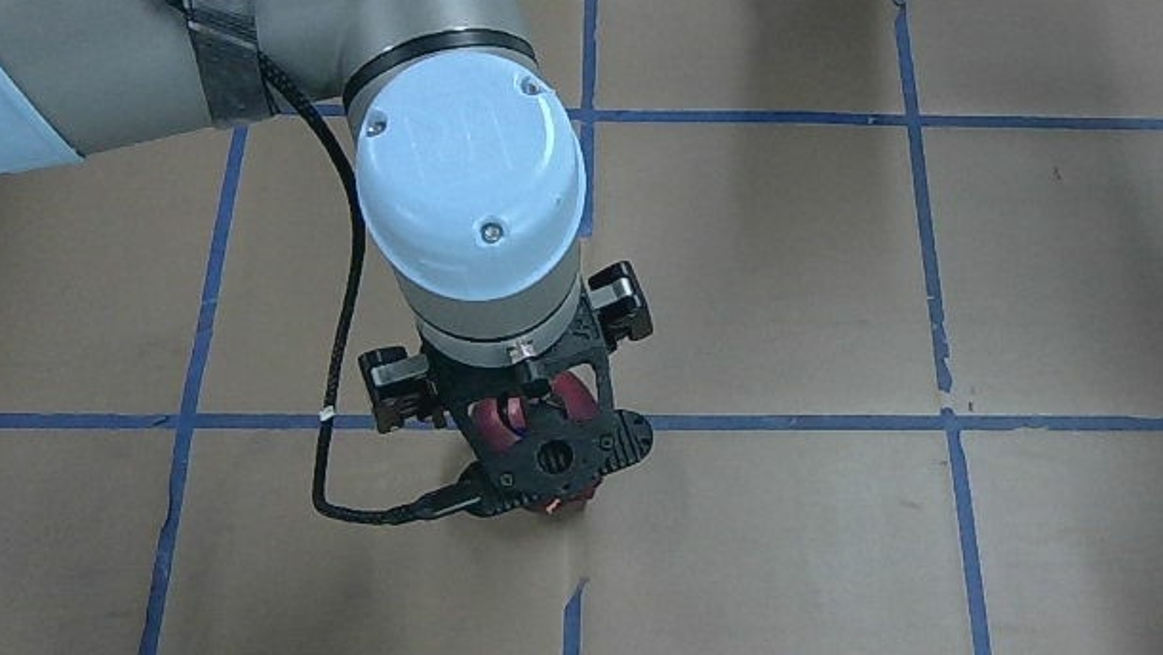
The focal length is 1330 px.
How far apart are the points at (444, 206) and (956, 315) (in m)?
0.54
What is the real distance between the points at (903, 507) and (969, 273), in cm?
17.9
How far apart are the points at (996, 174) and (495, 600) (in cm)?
45.7
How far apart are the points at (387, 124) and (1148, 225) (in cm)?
66.4
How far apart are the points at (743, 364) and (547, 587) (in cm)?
19.0
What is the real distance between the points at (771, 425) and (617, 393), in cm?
10.2
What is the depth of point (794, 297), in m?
0.91
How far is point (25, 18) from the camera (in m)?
0.46
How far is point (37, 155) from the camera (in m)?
0.49
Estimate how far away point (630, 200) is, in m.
0.94
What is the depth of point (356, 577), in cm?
79.9
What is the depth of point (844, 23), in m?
1.03
